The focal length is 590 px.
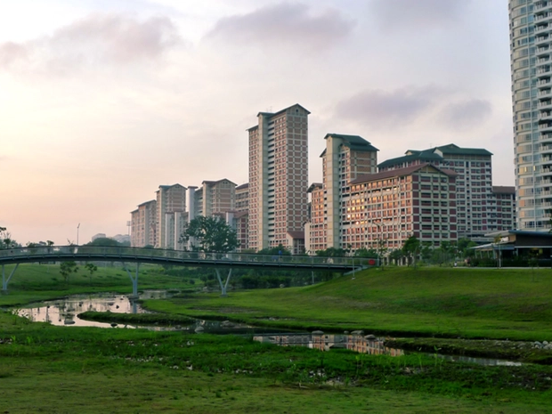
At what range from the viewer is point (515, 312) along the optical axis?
56.0 meters

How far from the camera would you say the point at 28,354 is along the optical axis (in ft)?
112

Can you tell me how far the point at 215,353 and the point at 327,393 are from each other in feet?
42.5

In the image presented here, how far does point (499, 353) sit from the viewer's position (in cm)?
3728

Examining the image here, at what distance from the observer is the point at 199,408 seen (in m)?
21.1

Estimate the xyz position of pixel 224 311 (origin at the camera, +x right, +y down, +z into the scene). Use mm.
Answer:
(-6518, 13265, 74608)

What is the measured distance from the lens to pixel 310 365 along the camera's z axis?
105ft

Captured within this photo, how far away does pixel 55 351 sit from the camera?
36.0 meters

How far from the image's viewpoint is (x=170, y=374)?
94.1 feet

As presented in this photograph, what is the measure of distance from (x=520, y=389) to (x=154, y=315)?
48.7 m

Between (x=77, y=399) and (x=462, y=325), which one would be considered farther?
(x=462, y=325)

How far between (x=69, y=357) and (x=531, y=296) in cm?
4606

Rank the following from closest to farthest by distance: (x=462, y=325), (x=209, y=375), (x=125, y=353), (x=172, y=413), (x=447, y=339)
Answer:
(x=172, y=413) → (x=209, y=375) → (x=125, y=353) → (x=447, y=339) → (x=462, y=325)

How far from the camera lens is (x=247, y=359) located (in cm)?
3426

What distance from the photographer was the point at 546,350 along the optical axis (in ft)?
119

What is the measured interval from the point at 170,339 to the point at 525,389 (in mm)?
25406

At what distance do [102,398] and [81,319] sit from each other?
50502 millimetres

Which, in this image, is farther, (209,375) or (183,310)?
(183,310)

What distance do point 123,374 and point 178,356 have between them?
6.90 metres

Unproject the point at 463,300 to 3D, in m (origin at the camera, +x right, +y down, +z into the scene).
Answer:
(20.05, 10.01, 63.08)

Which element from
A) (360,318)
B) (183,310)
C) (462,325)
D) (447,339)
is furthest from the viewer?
(183,310)

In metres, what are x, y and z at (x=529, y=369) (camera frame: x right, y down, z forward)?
(13.23, 8.51, 30.83)

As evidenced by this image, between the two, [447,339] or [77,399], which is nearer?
[77,399]
